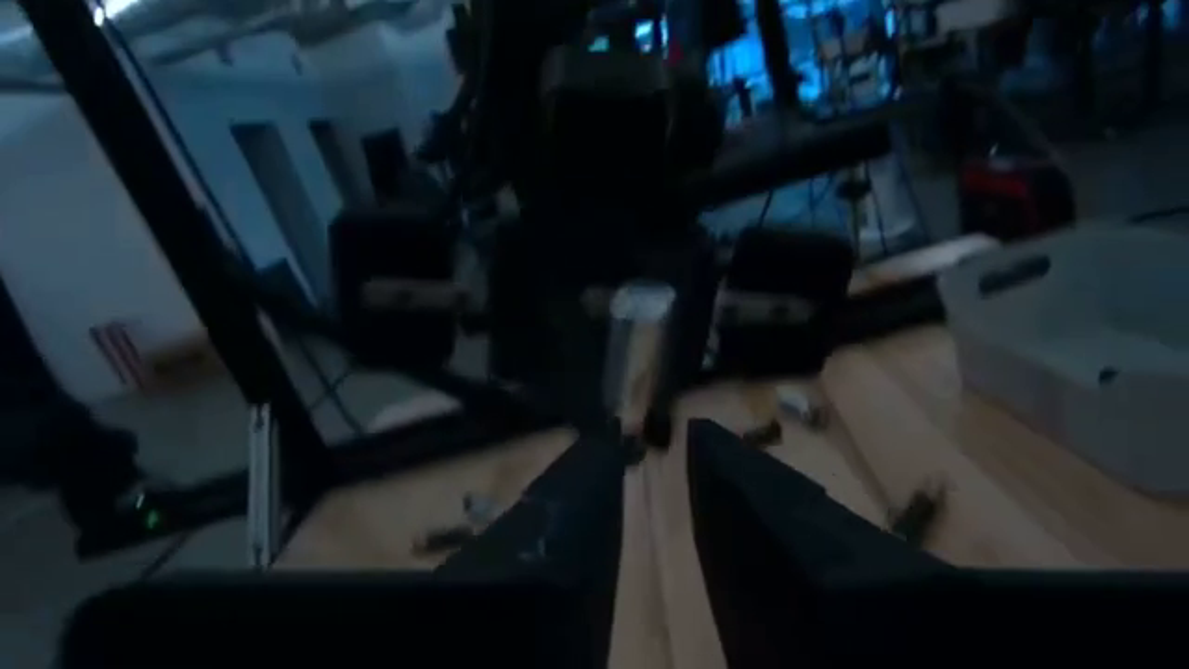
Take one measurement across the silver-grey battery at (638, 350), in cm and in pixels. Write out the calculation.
True size ≈ 1.4 cm
Edges: (608, 345), (664, 355)
Size in pixels = sqrt((664 - 608)^2 + (355 - 345)^2) = 57 px
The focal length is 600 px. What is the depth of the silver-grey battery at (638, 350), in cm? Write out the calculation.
Distance from the camera = focal length * true size / size in pixels = 600 * 1.4 / 57 = 14.7 cm
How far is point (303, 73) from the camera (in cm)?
414.7
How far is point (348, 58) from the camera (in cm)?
421.3
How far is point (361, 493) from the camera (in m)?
0.59
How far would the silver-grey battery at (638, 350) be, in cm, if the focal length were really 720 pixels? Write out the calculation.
Distance from the camera = focal length * true size / size in pixels = 720 * 1.4 / 57 = 17.7 cm
